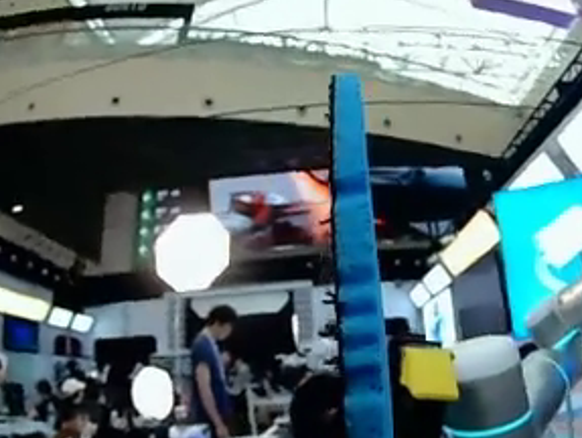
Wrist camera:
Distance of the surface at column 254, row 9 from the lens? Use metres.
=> 4.995 metres
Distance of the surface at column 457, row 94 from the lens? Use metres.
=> 5.662 metres
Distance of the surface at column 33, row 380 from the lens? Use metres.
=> 4.985 metres
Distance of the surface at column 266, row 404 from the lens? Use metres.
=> 4.495 metres
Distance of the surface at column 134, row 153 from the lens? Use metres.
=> 6.428 metres
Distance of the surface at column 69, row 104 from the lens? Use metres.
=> 5.707 metres
